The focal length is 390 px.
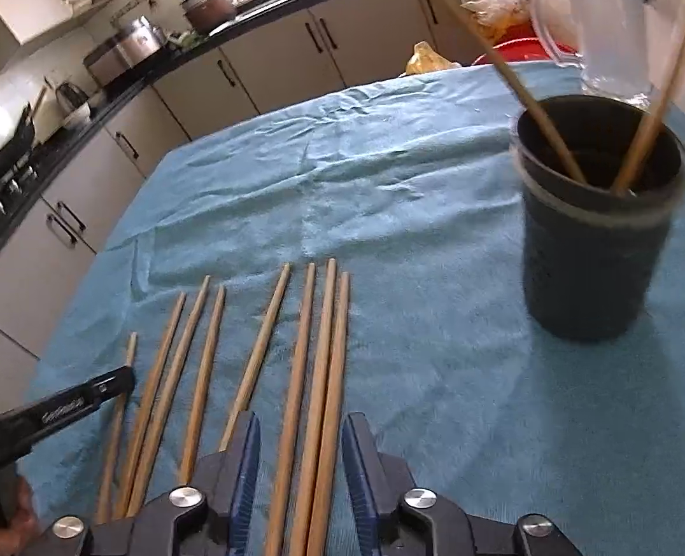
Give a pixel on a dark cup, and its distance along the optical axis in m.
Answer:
(598, 226), 0.119 m

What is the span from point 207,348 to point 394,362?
0.13 m

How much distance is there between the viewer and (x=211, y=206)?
0.38 meters

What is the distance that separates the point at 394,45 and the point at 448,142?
1116 mm

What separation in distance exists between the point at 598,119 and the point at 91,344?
419 millimetres

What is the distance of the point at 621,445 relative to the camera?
0.14 m

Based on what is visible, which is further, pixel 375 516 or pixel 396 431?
pixel 396 431

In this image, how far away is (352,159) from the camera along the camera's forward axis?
0.35 meters

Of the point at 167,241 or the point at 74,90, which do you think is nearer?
the point at 167,241

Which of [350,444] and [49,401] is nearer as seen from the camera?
[350,444]

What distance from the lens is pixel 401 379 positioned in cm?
19.9

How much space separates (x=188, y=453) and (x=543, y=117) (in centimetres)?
25.5

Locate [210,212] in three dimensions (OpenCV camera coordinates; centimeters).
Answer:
(-13.3, -6.9, 38.0)

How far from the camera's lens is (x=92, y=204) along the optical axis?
1.05 m

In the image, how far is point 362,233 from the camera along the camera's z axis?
0.28m

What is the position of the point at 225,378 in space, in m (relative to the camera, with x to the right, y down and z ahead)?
(-0.074, 0.063, 0.235)

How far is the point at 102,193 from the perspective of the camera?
1089 millimetres

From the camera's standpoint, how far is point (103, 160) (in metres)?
1.10
